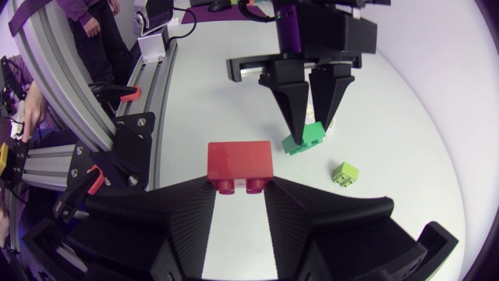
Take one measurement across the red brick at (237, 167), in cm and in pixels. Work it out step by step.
Physical span ≈ 3.3 cm
Edges: (207, 168), (272, 166)
Apparent span = √((272 − 207)² + (168 − 166)²) = 65 px
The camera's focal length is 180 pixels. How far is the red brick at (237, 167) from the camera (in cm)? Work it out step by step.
Distance from the camera = focal length × physical span ÷ apparent span = 180 × 3.3 ÷ 65 = 9.1 cm
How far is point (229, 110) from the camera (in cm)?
31.4
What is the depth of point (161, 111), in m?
0.278
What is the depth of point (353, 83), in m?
0.406
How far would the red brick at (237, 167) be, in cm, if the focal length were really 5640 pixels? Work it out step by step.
Distance from the camera = focal length × physical span ÷ apparent span = 5640 × 3.3 ÷ 65 = 286.3 cm
